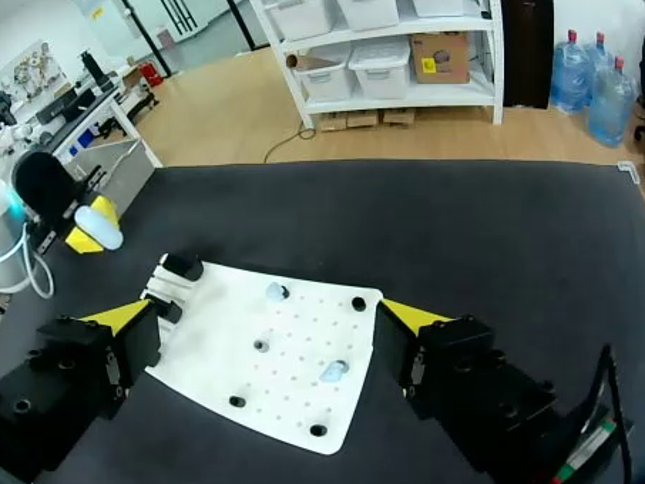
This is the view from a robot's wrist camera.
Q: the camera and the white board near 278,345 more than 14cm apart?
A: yep
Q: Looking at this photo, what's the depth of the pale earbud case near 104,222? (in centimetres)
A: 22.8
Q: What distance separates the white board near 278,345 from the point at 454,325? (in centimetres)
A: 22.2
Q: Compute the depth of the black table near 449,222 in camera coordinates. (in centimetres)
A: 30.9
